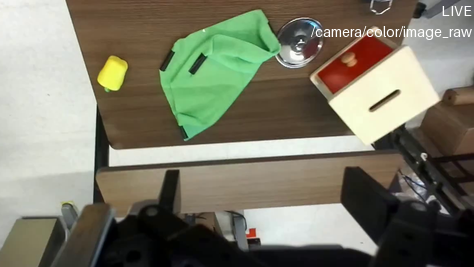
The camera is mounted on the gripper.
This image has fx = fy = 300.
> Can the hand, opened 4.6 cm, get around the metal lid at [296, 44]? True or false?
False.
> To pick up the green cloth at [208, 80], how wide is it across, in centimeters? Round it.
Probably around 15 cm.
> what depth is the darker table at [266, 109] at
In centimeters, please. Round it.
I'd say 65 cm.
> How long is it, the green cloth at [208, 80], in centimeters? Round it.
Somewhere around 24 cm.
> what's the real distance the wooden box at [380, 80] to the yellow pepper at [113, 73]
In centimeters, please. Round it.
Close to 46 cm.
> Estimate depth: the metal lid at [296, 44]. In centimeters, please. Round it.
Close to 55 cm.
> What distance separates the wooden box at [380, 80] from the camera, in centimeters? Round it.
The depth is 49 cm.
